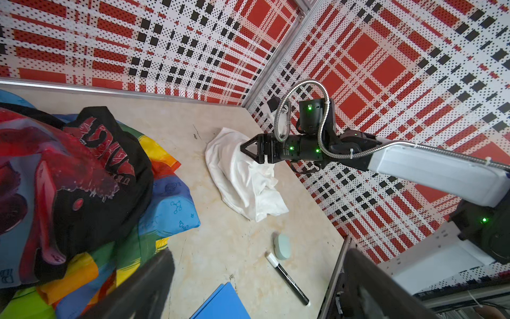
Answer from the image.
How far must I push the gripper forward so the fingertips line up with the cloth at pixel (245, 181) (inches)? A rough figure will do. 13 in
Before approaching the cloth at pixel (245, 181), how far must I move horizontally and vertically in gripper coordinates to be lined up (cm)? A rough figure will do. left 3 cm, down 17 cm
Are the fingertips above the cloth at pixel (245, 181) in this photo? no
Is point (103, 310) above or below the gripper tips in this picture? below
